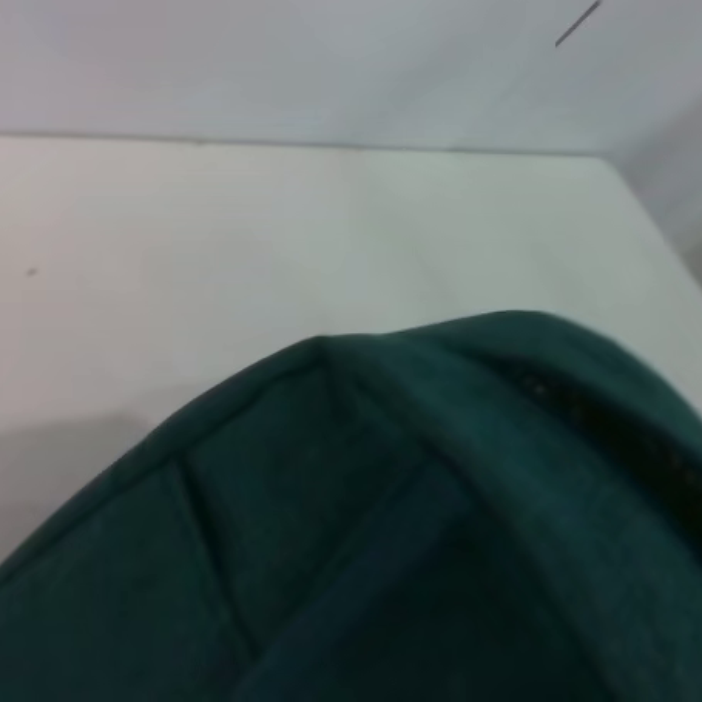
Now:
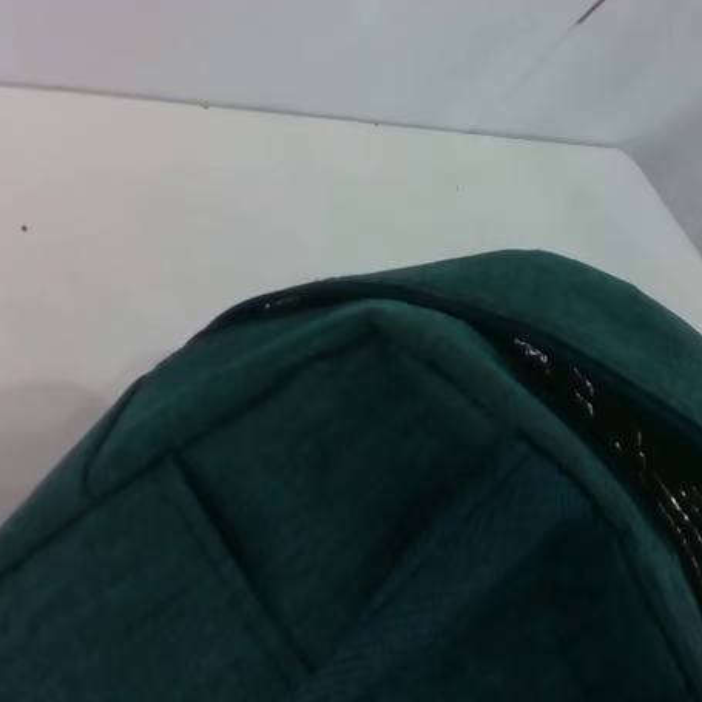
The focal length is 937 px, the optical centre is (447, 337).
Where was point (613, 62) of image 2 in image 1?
[588, 81]
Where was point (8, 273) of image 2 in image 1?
[15, 315]
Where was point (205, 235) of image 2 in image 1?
[198, 267]
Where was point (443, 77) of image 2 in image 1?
[423, 104]
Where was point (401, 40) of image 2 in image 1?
[382, 74]
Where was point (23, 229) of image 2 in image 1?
[28, 270]
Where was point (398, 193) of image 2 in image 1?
[381, 216]
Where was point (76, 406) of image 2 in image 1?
[80, 438]
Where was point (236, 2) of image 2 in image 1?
[224, 49]
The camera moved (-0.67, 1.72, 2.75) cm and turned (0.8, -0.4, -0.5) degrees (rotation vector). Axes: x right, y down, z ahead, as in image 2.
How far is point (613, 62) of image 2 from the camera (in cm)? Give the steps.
Same point in image 1: (588, 81)
Lens distortion: small
Corrected for the turn = (588, 81) rotated by (-0.8, 0.4, 0.5) degrees = (596, 96)
Disparity in y = 96 - 62 = 34 px
Pixels from centre = 96 - 337 = -241 px
Depth = (focal length * move down - pixels from centre * move ahead) / disparity = (937 * 1.72 - (-241) * 2.75) / 34 = (1611.64 - (-662.75)) / 34 = 2274.39 / 34 = 66.9 cm
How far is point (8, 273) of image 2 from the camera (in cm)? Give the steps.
Same point in image 1: (15, 315)
Lens distortion: small
Corrected for the turn = (15, 315) rotated by (-0.8, 0.4, 0.5) degrees = (23, 324)
Disparity in y = 324 - 273 = 51 px
Pixels from centre = 324 - 337 = -13 px
Depth = (focal length * move down - pixels from centre * move ahead) / disparity = (937 * 1.72 - (-13) * 2.75) / 51 = (1611.64 - (-35.75)) / 51 = 1647.39 / 51 = 32.3 cm
